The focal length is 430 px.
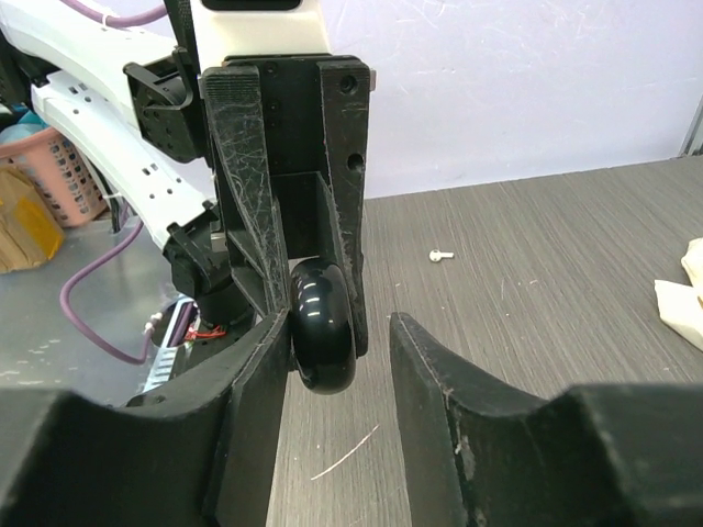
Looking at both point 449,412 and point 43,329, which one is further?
point 43,329

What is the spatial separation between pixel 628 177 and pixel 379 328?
0.484 m

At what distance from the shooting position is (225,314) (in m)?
0.512

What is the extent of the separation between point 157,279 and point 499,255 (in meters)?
0.491

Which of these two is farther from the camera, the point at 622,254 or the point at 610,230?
the point at 610,230

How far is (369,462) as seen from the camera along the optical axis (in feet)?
1.267

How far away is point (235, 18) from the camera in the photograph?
0.180 meters

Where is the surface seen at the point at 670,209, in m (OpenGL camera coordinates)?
(0.454, 0.083, -0.595)

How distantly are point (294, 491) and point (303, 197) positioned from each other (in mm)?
282

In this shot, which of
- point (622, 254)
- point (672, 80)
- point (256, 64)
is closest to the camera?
point (256, 64)

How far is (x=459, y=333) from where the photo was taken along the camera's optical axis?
1.586ft

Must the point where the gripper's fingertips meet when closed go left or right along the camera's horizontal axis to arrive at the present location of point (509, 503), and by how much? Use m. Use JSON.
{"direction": "right", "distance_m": 0.022}

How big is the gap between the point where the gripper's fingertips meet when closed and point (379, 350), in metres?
0.342

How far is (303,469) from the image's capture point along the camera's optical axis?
15.35 inches

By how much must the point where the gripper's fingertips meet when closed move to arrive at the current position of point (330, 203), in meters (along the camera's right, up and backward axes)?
(-0.004, 0.045, -0.033)

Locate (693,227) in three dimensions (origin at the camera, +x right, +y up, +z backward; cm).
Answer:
(45.6, 5.3, -55.9)

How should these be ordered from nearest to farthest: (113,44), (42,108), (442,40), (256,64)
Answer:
(256,64) → (113,44) → (42,108) → (442,40)

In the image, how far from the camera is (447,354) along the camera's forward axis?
103 mm

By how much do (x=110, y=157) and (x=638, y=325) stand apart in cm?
57.5

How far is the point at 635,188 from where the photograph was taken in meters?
0.643

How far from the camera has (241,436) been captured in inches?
3.26

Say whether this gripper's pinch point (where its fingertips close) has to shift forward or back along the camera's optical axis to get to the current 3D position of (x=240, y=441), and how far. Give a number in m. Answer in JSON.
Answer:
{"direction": "back", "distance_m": 0.068}

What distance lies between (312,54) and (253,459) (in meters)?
0.170

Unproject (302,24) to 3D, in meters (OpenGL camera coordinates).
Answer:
(-0.019, 0.107, -0.187)

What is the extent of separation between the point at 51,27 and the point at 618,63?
2.411 ft

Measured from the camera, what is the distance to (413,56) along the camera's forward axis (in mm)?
644
